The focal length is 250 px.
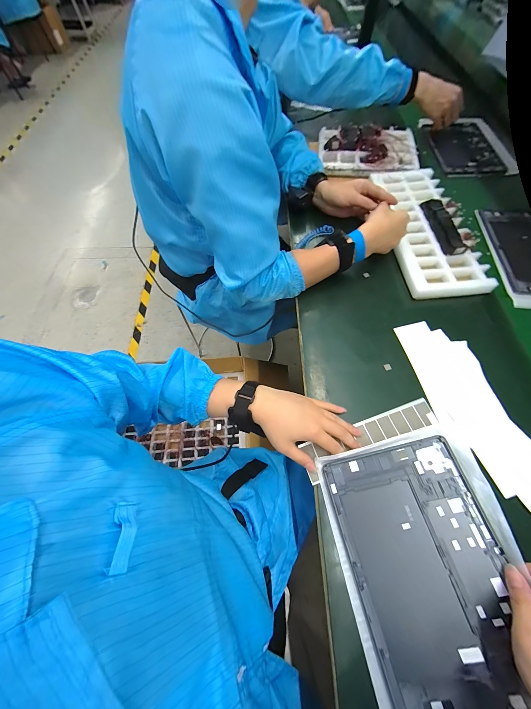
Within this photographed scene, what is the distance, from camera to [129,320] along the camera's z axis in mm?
1352

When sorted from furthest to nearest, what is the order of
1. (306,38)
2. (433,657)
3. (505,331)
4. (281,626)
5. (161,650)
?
1. (306,38)
2. (505,331)
3. (281,626)
4. (433,657)
5. (161,650)

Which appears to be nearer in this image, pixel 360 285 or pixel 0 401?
pixel 0 401

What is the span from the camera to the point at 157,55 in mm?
306

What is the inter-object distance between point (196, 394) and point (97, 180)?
2611 millimetres

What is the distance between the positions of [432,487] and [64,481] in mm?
389

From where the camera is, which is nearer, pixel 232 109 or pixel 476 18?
pixel 232 109

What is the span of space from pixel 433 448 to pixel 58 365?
0.441m

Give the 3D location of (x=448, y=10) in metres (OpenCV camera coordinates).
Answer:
(1.120, -2.104, 1.543)

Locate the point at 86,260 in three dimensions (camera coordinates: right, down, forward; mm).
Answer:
(-1081, -568, 1532)

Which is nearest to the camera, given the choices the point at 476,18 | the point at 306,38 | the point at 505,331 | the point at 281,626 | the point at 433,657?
the point at 433,657

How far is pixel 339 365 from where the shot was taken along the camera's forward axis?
443 mm

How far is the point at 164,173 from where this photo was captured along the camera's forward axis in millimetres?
377

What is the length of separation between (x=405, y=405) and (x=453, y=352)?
5.41 inches

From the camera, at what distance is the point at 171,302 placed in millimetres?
1410

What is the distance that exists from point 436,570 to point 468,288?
0.457m

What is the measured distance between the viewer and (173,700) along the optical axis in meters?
0.148

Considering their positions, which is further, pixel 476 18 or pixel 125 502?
pixel 476 18

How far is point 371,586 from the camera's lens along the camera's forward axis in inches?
12.05

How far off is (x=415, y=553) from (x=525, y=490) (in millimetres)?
188

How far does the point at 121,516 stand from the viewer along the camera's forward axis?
172 millimetres

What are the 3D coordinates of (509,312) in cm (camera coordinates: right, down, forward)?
(47.6, -8.1, 49.2)

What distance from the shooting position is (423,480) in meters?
0.330
